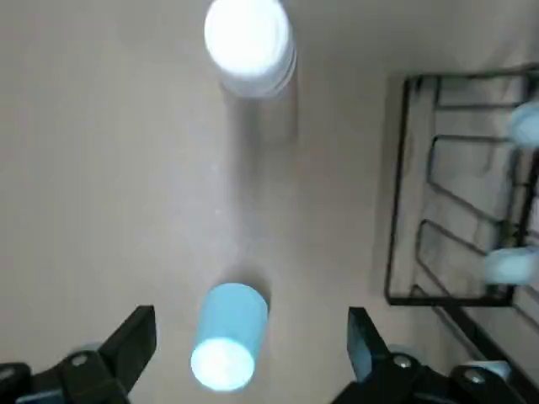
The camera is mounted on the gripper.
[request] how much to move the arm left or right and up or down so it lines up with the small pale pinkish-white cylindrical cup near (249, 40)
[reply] Left by 0.007 m, up by 0.153 m
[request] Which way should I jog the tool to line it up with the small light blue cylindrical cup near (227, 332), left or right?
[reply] Left
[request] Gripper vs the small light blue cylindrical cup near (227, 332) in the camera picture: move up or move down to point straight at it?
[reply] Down
